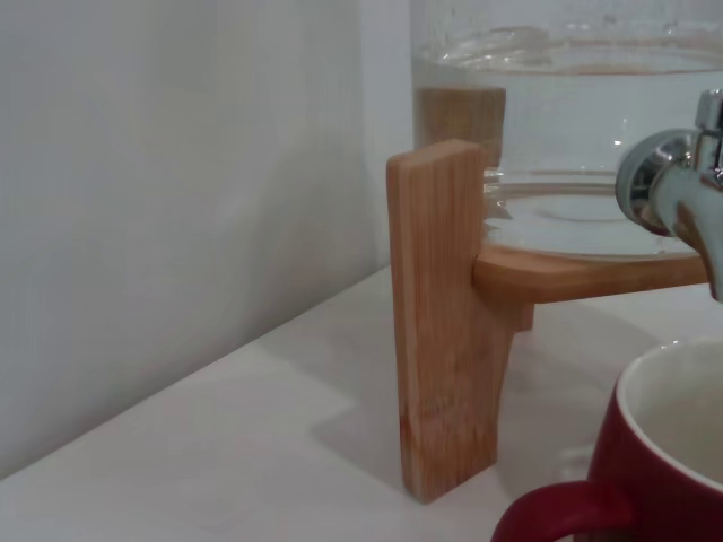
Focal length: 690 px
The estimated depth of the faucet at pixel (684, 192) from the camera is 8in.
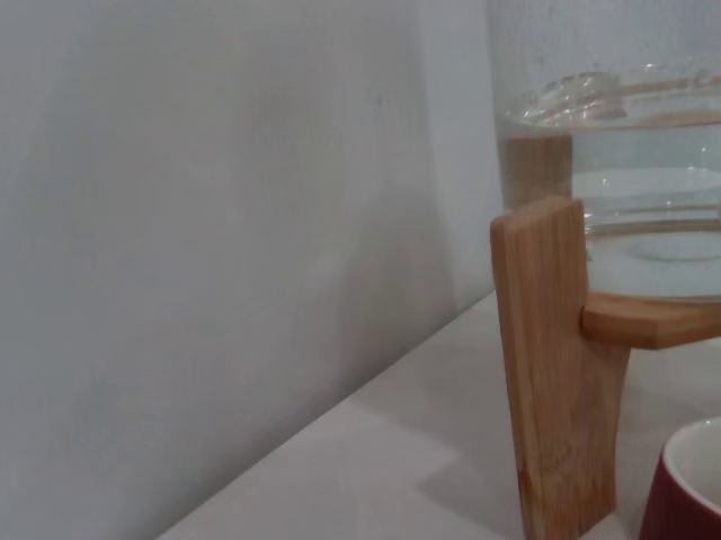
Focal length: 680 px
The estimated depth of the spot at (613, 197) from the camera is 10in.
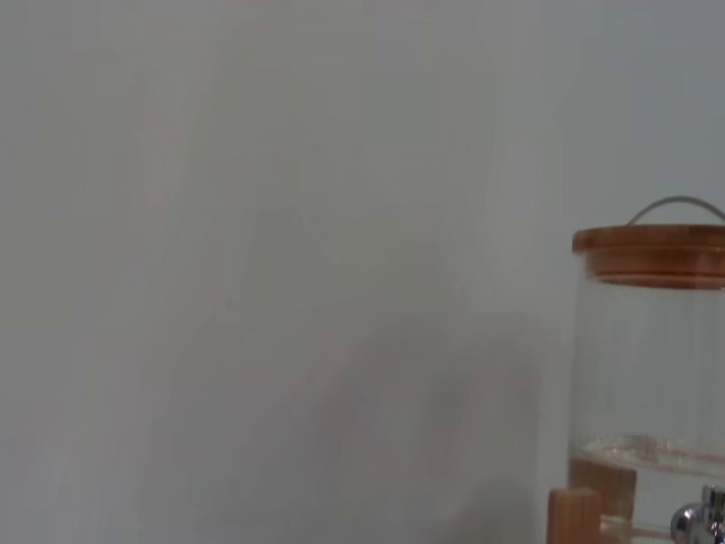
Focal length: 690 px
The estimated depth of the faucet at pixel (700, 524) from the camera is 16in.
